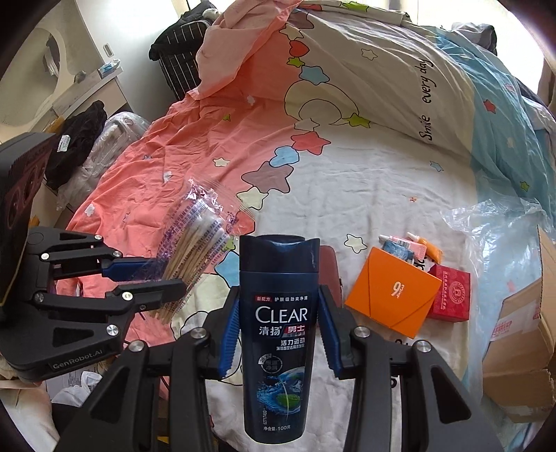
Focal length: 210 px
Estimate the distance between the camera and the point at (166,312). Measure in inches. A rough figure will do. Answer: 6
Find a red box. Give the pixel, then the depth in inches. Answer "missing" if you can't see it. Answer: (450,297), 8 inches
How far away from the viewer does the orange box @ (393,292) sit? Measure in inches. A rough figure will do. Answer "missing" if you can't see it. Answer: 8
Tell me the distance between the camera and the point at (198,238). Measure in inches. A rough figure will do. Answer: 5
